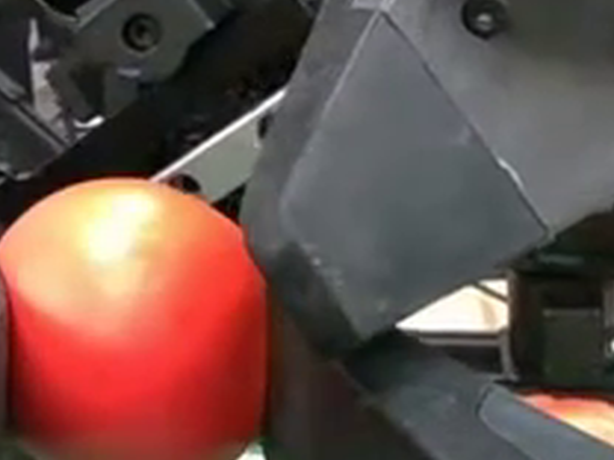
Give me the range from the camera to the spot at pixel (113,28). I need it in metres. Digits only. 0.157
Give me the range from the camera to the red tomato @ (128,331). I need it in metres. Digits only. 0.089
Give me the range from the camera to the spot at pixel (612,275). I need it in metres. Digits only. 0.558
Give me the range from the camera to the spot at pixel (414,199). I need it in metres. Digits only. 0.088
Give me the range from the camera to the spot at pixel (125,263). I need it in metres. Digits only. 0.091
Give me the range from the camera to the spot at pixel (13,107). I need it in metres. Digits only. 0.548
